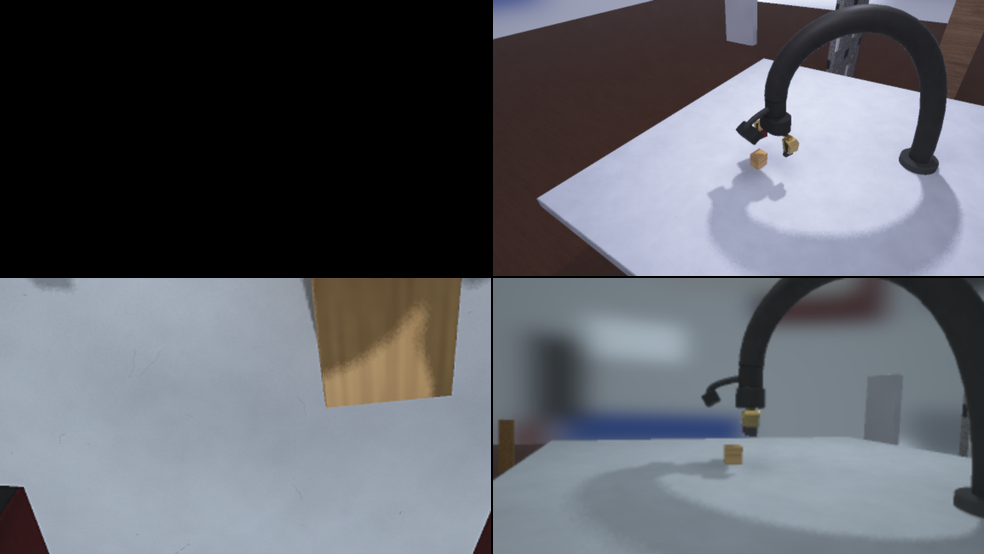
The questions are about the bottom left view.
Operator: Q: lateral offset of the block at (385, 307) from the end effector's fingertips. Give it in cm.
Robot: right 2.6cm
Operator: What vertical offset, in the gripper frame, lies between the block at (385, 307) and the gripper's approach axis in cm?
Robot: up 3.7cm
Operator: how far forward must the claw go to be level with the block at (385, 307)
Give it in cm.
Robot: 2.6cm
